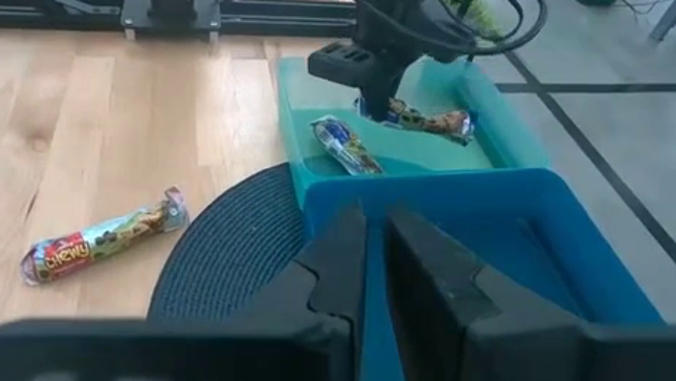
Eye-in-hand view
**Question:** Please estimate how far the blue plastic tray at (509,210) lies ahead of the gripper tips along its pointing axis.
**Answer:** 13.8 inches

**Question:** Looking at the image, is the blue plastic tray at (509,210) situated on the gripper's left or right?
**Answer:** right

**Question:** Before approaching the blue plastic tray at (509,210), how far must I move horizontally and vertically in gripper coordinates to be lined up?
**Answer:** 7.2 inches to the right, 7.2 inches down

